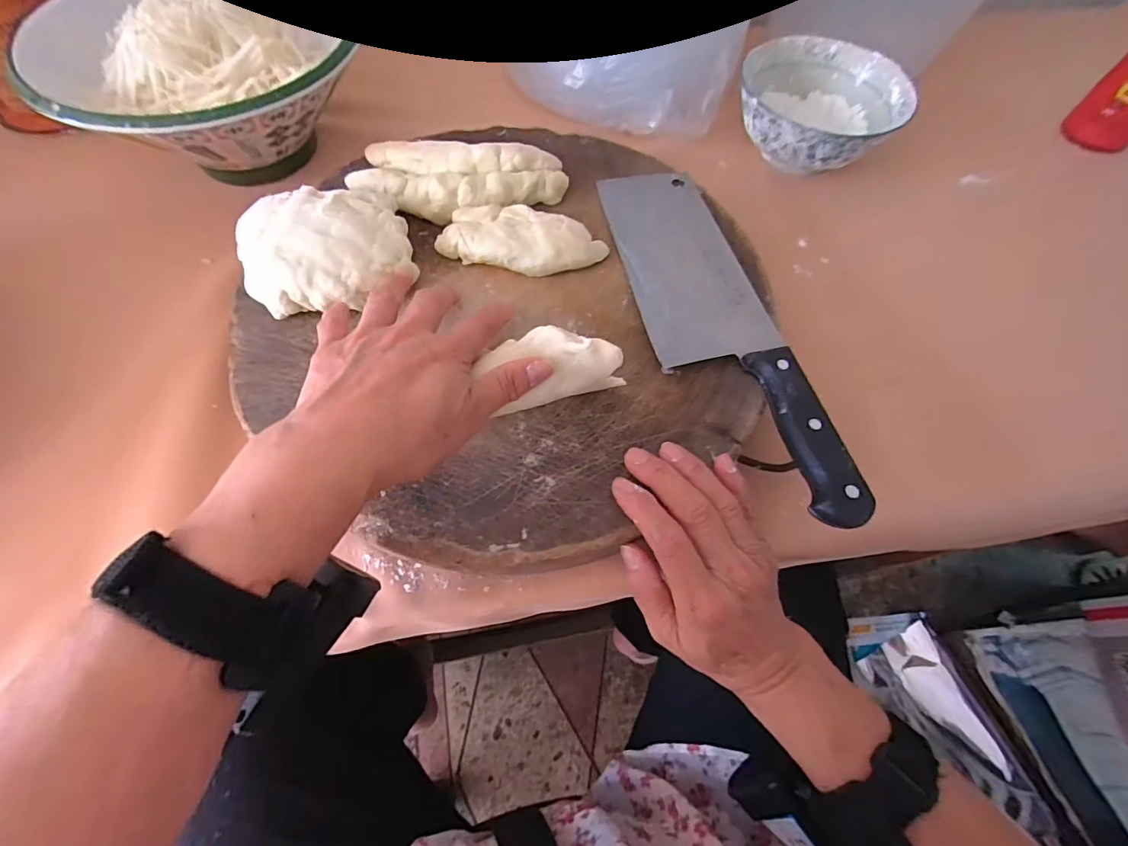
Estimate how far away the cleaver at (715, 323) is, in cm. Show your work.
Edges: (624, 177), (824, 523)
Actual span ≈ 26.2 cm
Apparent span = √((824 - 624)² + (523 - 177)²) = 400 px
Focal length ≈ 490 px
Depth = focal length × actual span / apparent span = 490 × 26.2 / 400 = 32.1 cm
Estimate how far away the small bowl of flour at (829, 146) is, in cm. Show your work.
Edges: (741, 104), (918, 104)
Actual span ≈ 16.5 cm
Apparent span = 918 - 741 = 177 px
Depth = focal length × actual span / apparent span = 490 × 16.5 / 177 = 45.7 cm
